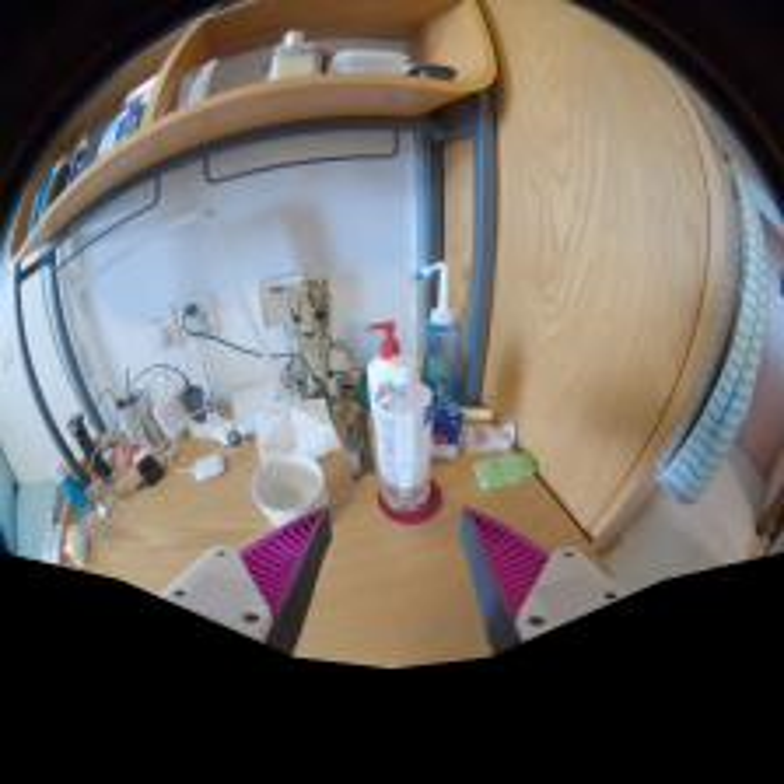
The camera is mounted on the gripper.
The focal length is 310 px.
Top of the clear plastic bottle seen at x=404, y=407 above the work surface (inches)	8.0
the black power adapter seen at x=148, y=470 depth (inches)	15.2
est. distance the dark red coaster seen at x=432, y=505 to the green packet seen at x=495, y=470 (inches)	4.1
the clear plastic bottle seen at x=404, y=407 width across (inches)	1.8
